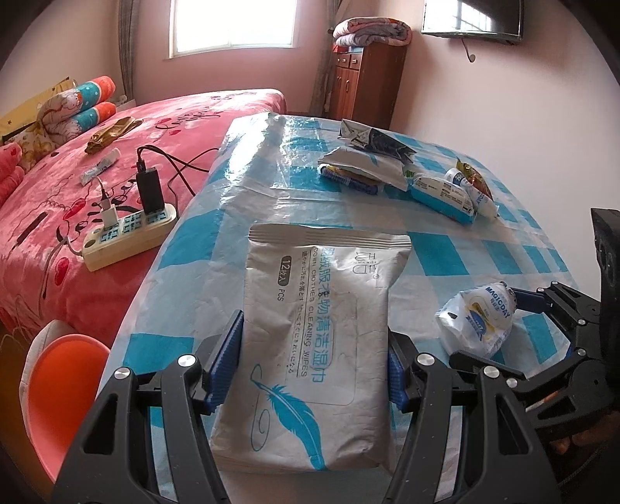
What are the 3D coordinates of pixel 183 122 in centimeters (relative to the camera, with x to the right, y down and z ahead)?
(-48.0, -50.7, 73.4)

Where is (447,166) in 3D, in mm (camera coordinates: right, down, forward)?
(277, -170, 386)

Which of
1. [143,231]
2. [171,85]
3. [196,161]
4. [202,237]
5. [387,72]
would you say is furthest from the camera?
[171,85]

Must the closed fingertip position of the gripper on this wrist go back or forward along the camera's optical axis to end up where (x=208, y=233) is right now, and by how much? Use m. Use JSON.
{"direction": "forward", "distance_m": 0.047}

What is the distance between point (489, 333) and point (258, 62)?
9.241 ft

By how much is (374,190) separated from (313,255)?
16.6cm

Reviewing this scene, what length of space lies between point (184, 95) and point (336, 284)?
9.785ft

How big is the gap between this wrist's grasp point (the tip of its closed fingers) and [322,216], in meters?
0.112

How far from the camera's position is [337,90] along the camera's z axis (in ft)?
5.901

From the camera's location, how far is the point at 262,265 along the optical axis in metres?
0.125

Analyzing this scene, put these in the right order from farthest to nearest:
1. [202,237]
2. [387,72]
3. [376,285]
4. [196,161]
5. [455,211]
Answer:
[387,72], [196,161], [455,211], [202,237], [376,285]

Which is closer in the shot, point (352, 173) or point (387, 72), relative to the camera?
point (352, 173)

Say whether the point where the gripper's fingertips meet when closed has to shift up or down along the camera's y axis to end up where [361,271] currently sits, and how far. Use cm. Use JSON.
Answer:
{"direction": "up", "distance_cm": 2.6}

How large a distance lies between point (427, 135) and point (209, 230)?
1337 millimetres

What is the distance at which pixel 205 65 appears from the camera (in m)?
1.814

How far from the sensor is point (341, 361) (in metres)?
0.092

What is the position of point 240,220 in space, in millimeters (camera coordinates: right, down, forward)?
(-55, -28, 194)

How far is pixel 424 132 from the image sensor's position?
3.638ft

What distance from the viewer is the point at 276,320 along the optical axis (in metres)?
0.104

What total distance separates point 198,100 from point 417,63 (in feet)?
4.519

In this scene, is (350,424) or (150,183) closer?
(350,424)

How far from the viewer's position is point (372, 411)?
3.07 inches

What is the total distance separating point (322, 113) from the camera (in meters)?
2.314

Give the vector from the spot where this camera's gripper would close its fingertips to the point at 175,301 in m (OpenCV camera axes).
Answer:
(-0.086, -0.003, 0.007)

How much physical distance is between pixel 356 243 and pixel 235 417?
0.103 m

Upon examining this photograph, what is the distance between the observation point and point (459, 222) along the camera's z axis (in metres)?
0.244
